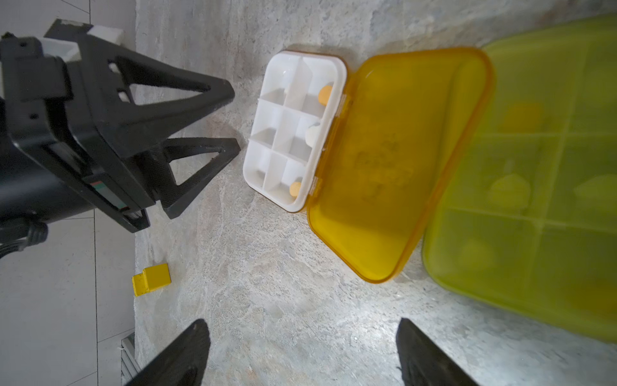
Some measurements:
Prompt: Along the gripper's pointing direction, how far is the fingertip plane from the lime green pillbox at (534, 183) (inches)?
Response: The fingertips would draw even with the lime green pillbox at (534, 183) after a forward move of 0.5 in.

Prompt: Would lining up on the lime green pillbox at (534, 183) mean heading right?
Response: yes

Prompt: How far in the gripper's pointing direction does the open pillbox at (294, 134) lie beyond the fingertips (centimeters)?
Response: Ignoring sideways offset, the open pillbox at (294, 134) is ahead of the fingertips along the tool axis by 11.3 cm.

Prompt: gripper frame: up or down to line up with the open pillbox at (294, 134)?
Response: In gripper coordinates, pointing straight at the open pillbox at (294, 134) requires the gripper to move up.

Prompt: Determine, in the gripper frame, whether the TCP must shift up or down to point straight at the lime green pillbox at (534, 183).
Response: To aim directly at the lime green pillbox at (534, 183), the end effector must shift, in its own frame, up.

